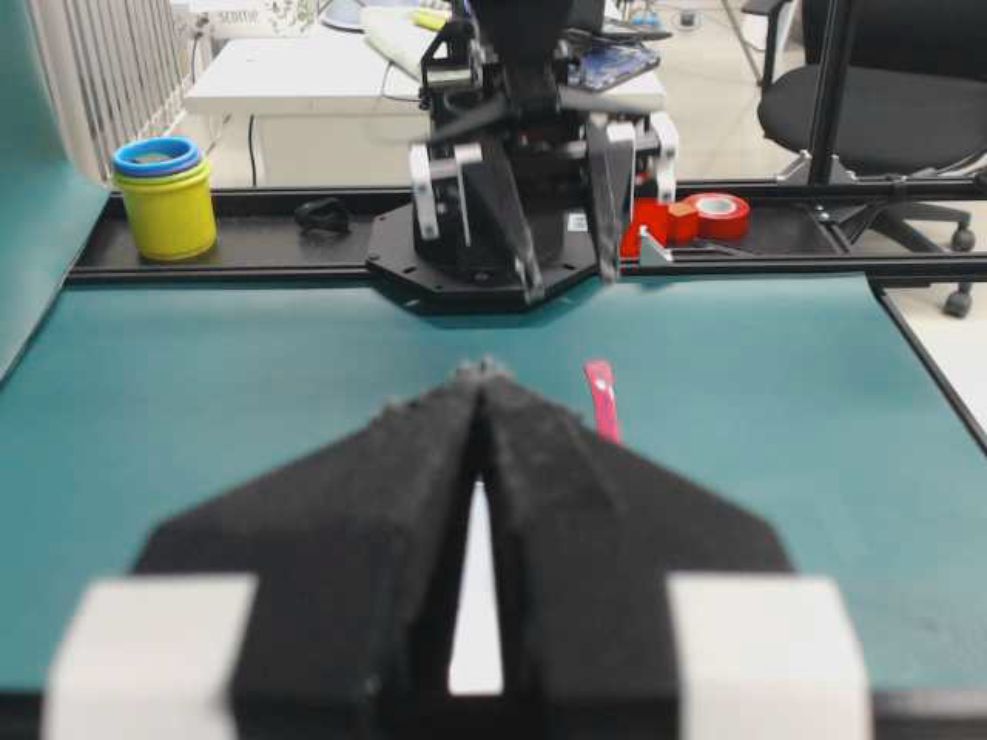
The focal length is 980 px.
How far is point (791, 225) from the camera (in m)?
0.90
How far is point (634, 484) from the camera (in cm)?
7.6
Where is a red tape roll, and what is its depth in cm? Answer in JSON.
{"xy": [711, 215], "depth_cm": 86.5}
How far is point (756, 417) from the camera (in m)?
0.64
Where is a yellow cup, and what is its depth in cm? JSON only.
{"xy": [162, 207], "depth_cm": 81.7}
